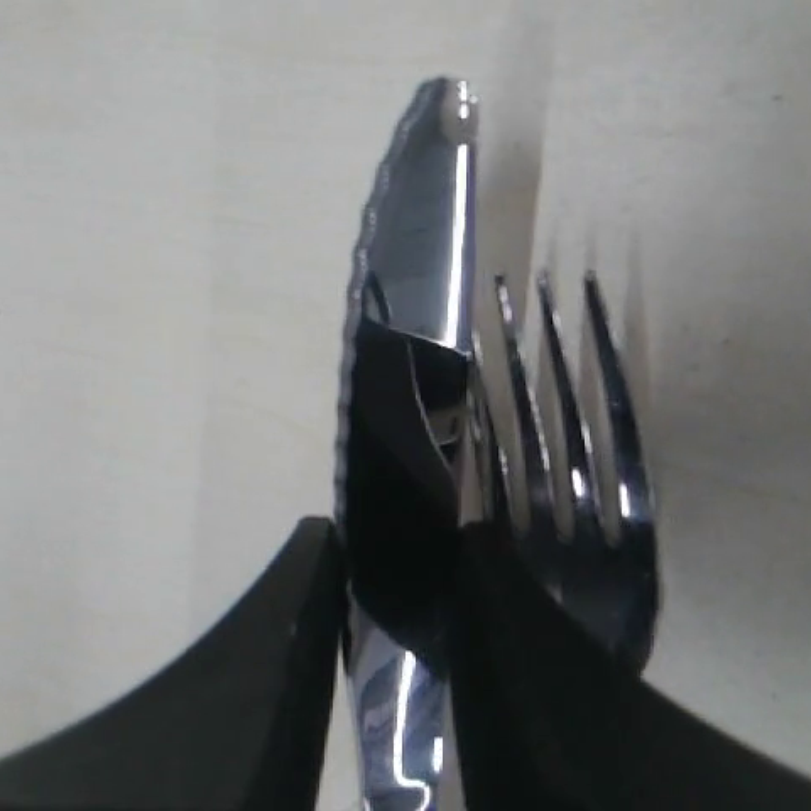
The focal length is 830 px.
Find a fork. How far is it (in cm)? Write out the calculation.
Pixel: (595, 565)
Opposite edges: (488, 485), (643, 461)
Span in pixels = √((643 − 488)² + (485 − 461)²) = 157 px
Actual span ≈ 2.2 cm
Distance = focal length × actual span / span in pixels = 830 × 2.2 / 157 = 11.6 cm
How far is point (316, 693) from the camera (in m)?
0.072
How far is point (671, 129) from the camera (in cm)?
11.4
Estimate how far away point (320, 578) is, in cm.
9.6
